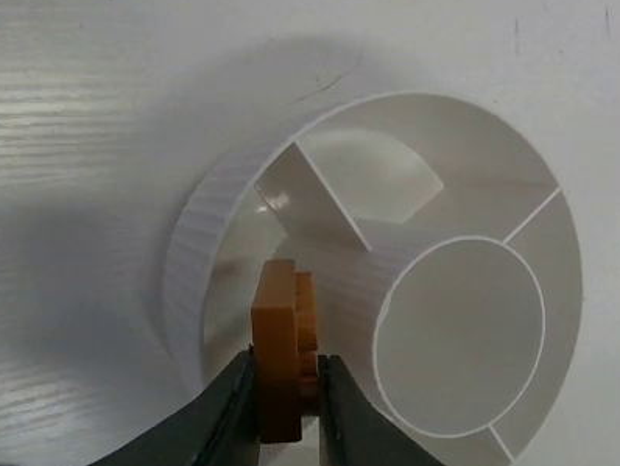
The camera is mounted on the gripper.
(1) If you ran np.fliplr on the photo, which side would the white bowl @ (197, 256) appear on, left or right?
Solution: right
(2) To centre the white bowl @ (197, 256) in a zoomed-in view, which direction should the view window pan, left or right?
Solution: left
